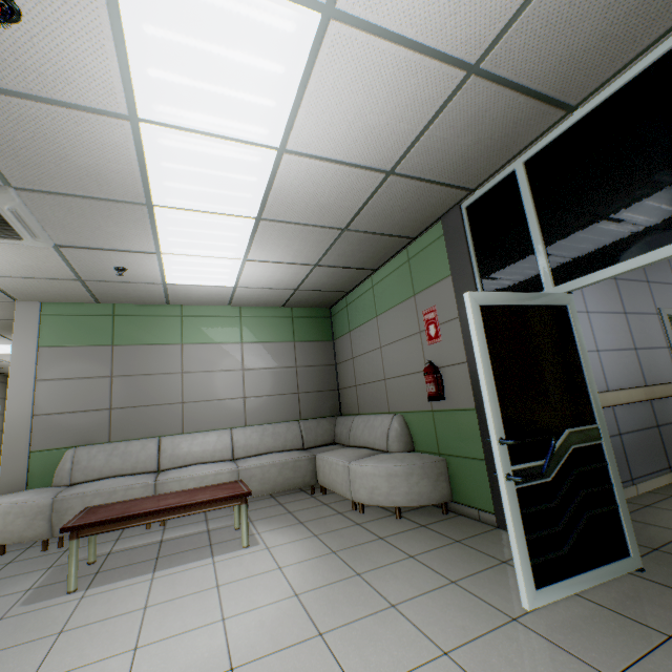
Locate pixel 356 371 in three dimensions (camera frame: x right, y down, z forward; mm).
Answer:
(365, 628, 5996)

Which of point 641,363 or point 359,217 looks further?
point 641,363

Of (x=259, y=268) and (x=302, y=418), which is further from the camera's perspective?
(x=302, y=418)

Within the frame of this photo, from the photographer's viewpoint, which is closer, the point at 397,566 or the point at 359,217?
the point at 397,566

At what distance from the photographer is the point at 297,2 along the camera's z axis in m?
1.70

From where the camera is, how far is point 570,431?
237 cm

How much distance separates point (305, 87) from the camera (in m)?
2.16

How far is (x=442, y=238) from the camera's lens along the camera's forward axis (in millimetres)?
3926

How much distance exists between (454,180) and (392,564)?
345cm

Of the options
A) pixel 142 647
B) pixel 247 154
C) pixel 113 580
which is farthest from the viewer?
pixel 113 580

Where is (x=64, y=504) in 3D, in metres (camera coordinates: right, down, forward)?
(-3.24, 2.01, 4.02)

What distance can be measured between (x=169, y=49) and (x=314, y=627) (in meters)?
3.43

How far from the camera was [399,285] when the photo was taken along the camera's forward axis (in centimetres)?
474

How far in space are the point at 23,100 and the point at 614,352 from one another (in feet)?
19.7

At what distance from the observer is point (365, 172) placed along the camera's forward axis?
2994mm

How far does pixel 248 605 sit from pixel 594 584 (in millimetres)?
2292

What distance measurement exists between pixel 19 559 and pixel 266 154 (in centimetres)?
502

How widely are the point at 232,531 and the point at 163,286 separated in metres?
3.50

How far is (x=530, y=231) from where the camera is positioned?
2922 mm

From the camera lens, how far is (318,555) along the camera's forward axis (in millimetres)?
3016

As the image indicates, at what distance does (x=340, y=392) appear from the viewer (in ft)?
21.8

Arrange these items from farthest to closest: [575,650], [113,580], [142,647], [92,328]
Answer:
[92,328]
[113,580]
[142,647]
[575,650]

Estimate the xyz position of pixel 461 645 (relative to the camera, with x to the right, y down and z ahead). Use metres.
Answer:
(0.66, 1.63, 1.77)
